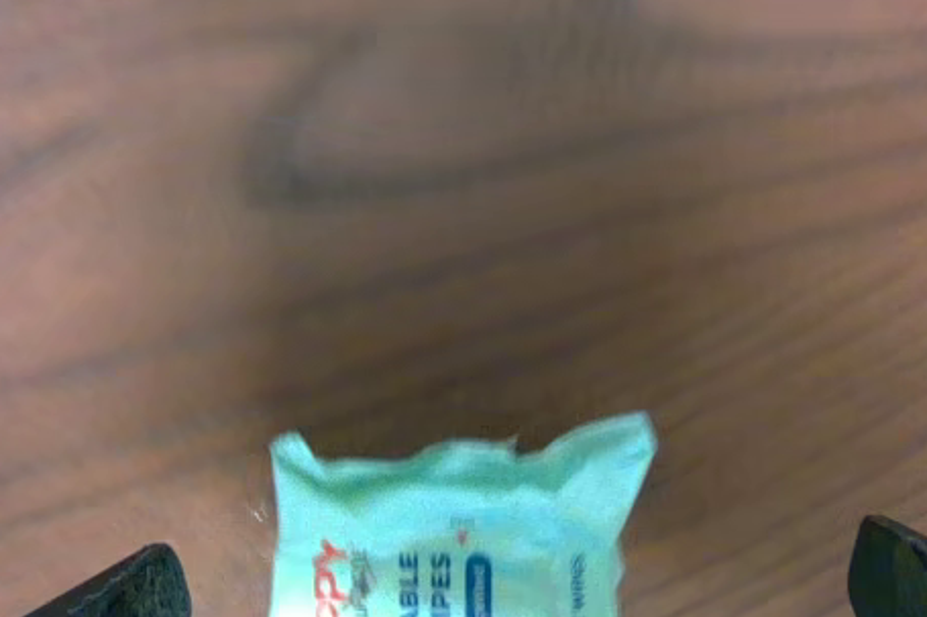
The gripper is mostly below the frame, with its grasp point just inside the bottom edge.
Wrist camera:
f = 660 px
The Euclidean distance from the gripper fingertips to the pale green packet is 5.0 centimeters.
